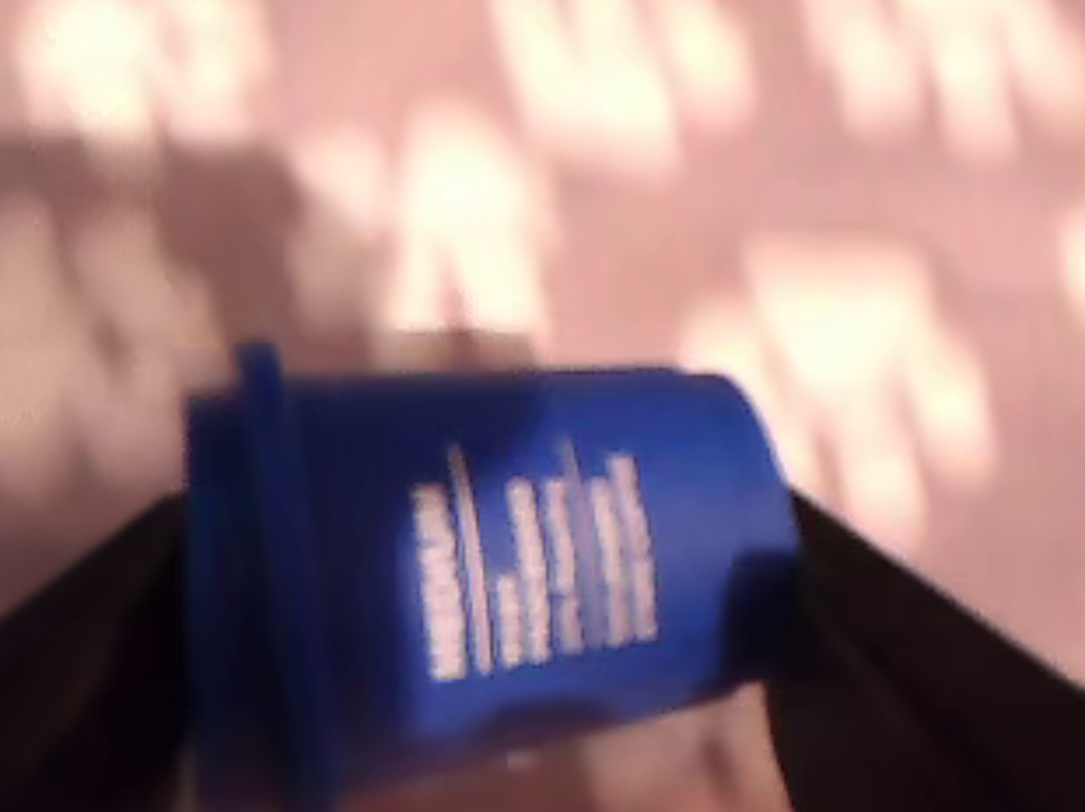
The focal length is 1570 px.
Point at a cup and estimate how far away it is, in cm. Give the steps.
Pixel: (446, 568)
Edges: (187, 595), (796, 595)
Apparent size = 796 - 187 = 609 px
Physical size ≈ 4.3 cm
Distance = focal length × physical size / apparent size = 1570 × 4.3 / 609 = 11.1 cm
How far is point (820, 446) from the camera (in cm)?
17.2
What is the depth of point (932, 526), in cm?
16.7
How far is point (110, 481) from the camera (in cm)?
17.3
